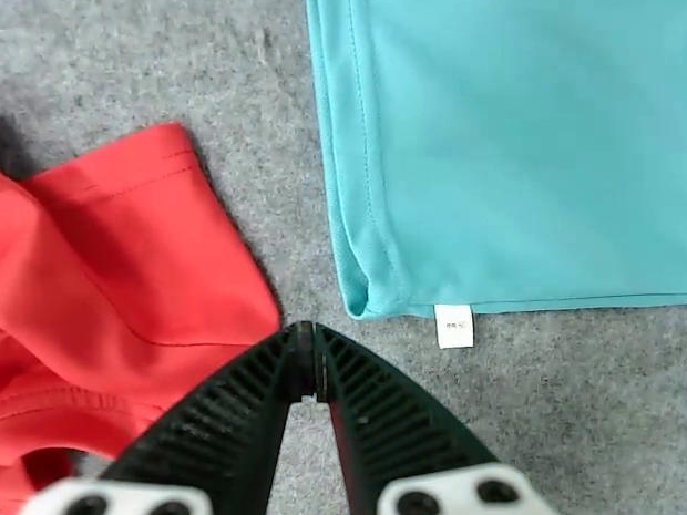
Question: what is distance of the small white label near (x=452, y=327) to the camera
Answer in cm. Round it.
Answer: The camera is 21 cm from the small white label near (x=452, y=327).

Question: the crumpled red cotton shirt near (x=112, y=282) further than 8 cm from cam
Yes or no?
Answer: yes

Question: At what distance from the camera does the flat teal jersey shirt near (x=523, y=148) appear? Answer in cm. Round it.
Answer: Roughly 20 cm.

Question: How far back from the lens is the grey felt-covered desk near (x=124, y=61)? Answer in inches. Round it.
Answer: 8 in, roughly.

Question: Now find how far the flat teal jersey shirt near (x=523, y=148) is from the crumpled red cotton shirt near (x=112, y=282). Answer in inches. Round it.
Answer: approx 7 in

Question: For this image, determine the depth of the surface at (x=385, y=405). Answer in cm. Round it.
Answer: About 10 cm.

